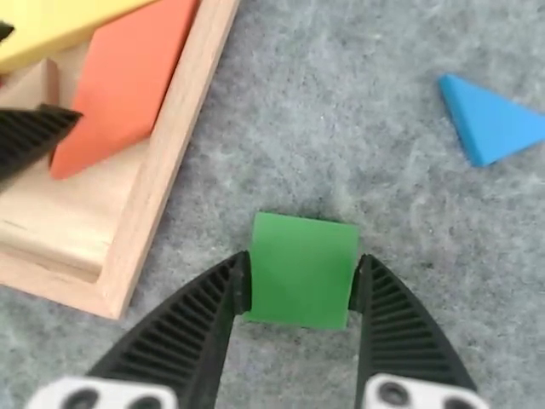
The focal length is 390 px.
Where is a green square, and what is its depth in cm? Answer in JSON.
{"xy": [302, 267], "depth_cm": 12.9}
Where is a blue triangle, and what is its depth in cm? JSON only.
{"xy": [494, 123], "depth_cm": 13.6}
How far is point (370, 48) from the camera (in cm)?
14.1
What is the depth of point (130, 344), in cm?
8.4
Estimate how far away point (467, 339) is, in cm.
14.5
